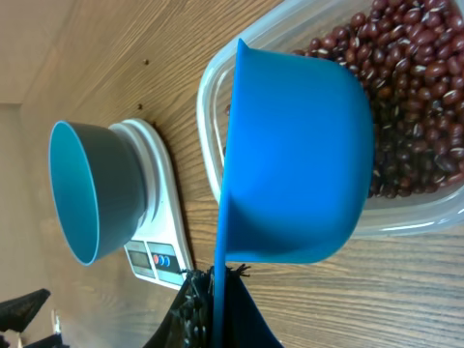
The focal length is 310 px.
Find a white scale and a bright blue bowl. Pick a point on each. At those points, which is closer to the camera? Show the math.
White scale: at (157, 247), depth: about 39.5 cm
Bright blue bowl: at (94, 165), depth: about 30.0 cm
Compare the depths: 30.0 < 39.5
Answer: bright blue bowl
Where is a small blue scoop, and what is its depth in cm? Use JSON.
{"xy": [300, 144], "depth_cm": 9.8}
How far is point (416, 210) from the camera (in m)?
0.131
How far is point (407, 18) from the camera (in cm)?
13.8
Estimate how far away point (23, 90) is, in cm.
88.0
